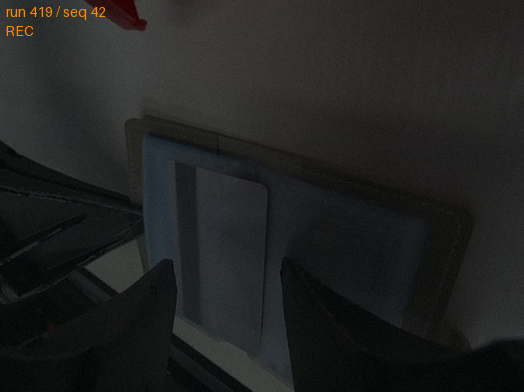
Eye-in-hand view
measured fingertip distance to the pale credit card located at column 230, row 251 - 3.1 cm
